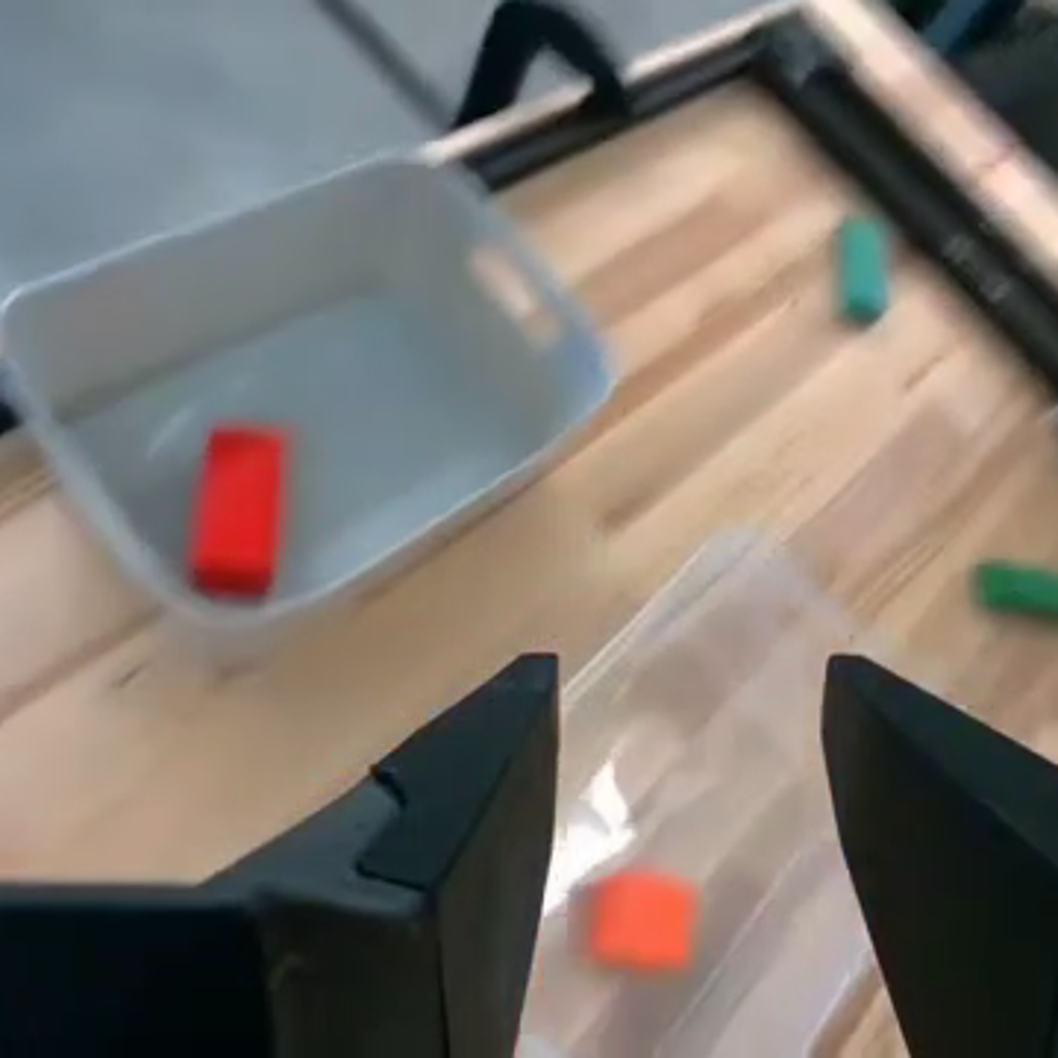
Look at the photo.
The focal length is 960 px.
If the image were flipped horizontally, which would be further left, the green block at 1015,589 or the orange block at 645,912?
The green block.
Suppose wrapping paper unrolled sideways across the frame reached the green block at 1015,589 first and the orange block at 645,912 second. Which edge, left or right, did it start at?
Right.
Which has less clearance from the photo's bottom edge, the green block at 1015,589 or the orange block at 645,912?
The orange block.
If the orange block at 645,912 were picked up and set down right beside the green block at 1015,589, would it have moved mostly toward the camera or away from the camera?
Away from the camera.
